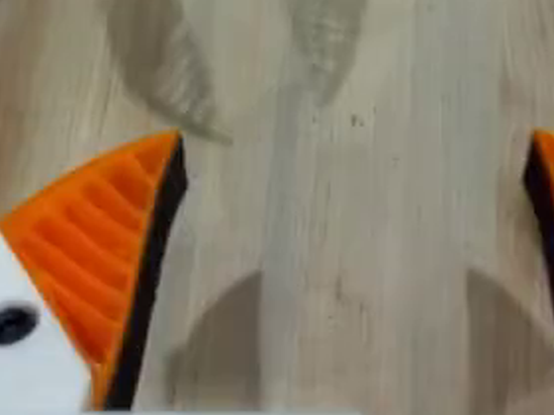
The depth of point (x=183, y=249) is 362 mm.
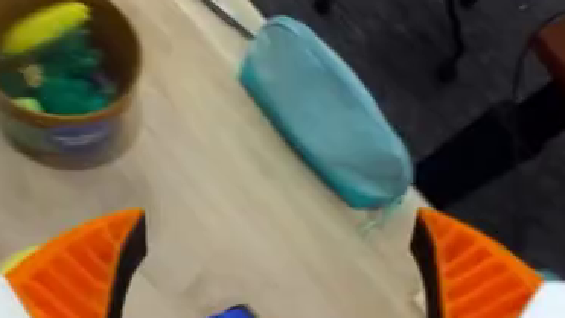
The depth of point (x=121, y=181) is 535 mm.
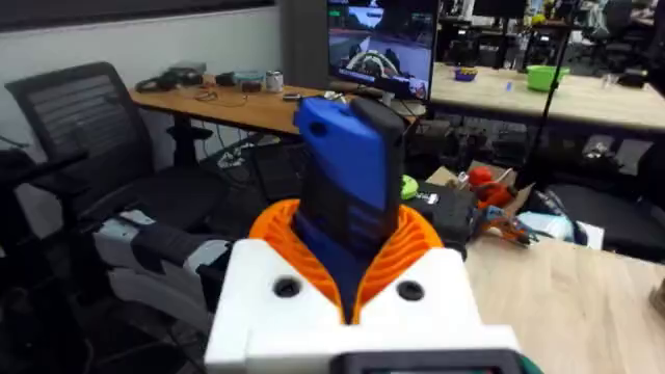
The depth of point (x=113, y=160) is 1742 mm.
